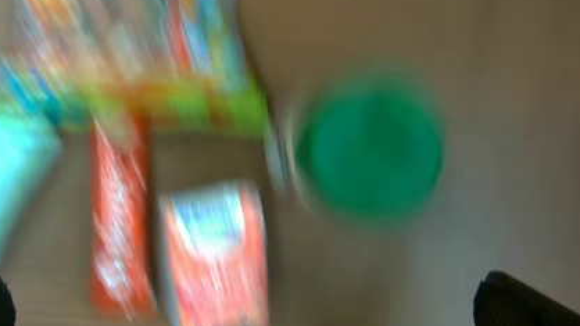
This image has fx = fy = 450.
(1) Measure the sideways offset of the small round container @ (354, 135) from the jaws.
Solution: About 46 mm to the right.
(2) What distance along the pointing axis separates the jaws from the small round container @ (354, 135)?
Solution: Approximately 101 mm.
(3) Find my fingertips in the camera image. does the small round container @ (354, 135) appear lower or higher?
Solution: The small round container @ (354, 135) is higher in the camera image.
